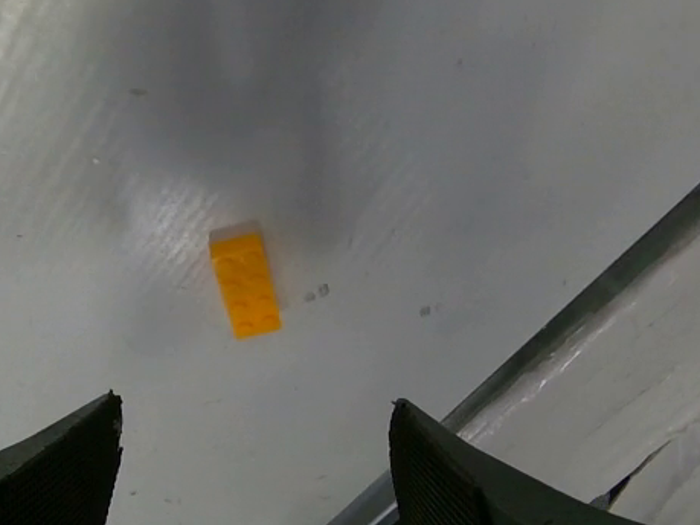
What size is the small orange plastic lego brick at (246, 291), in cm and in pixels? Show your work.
Real span ~ 3.4 cm
Opposite edges: (234, 237), (257, 335)
Apparent span = sqrt((257 - 234)**2 + (335 - 237)**2) = 101 px
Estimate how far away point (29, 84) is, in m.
0.15
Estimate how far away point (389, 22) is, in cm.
15.4
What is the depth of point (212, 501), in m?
0.26
